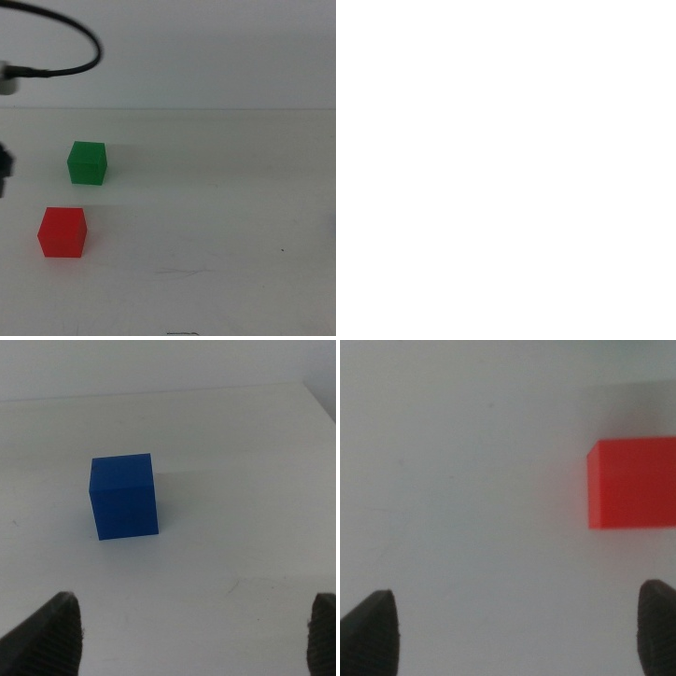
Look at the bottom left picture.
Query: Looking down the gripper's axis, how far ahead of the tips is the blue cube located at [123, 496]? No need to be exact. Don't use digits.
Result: twenty-one centimetres
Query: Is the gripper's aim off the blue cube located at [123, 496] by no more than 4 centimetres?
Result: no
